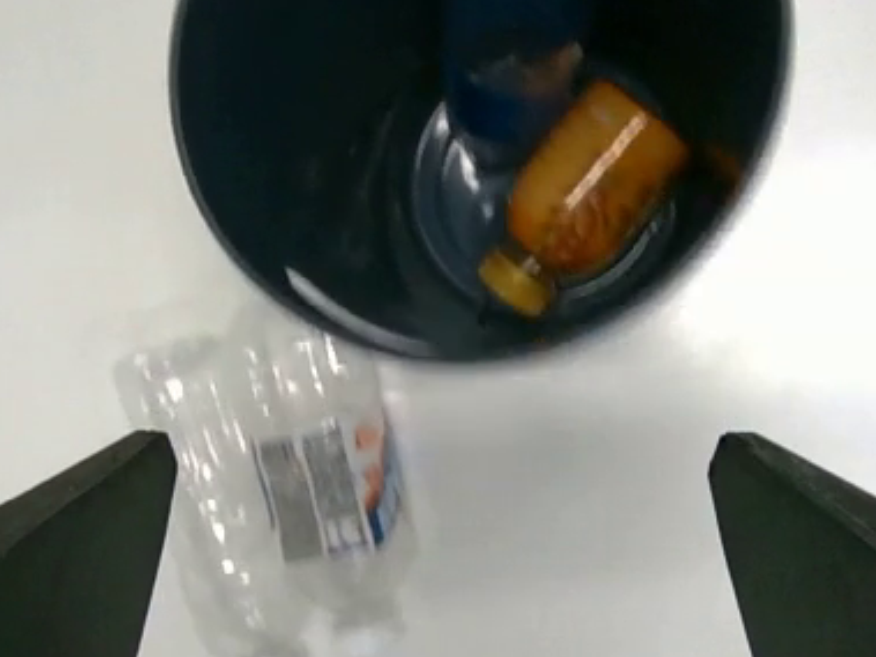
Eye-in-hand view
1. Which side of the fingers is the labelled bottle located at [179, 387] on, and how far over? (Unit: cm)
left by 16.2 cm
2. how far till the fingertips are even with the labelled bottle located at [179, 387]
(Unit: cm)
around 24.9 cm
